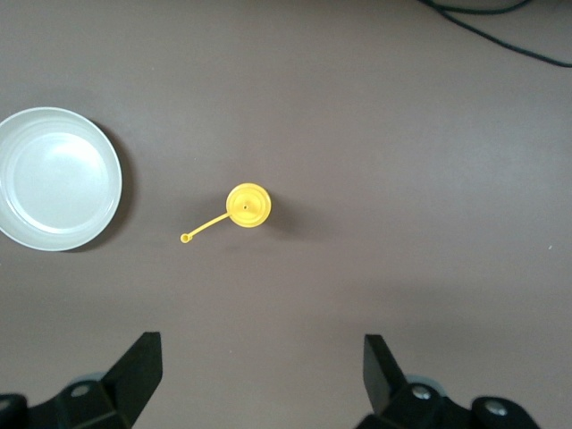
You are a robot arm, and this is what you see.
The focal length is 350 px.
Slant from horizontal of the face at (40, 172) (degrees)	2
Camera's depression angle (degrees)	87
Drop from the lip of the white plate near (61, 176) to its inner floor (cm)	1.8
